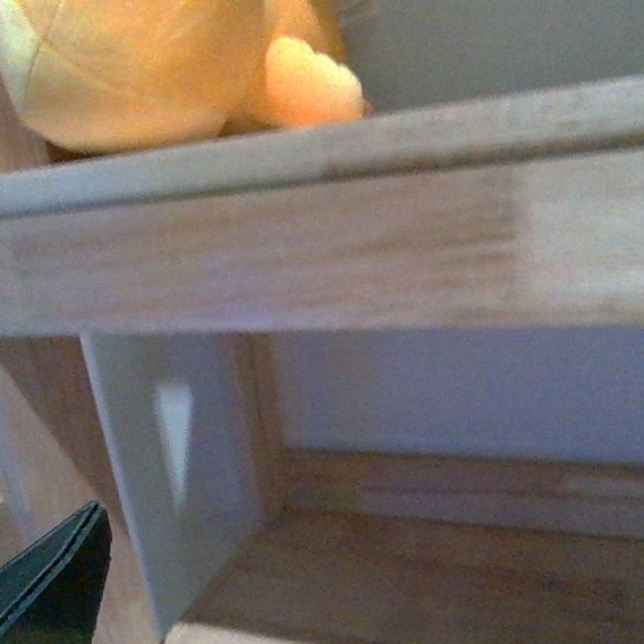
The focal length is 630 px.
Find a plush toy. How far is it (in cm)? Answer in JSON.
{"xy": [105, 75], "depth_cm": 24.5}
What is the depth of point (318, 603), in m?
0.493
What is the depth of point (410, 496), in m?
0.583
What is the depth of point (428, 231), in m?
0.203
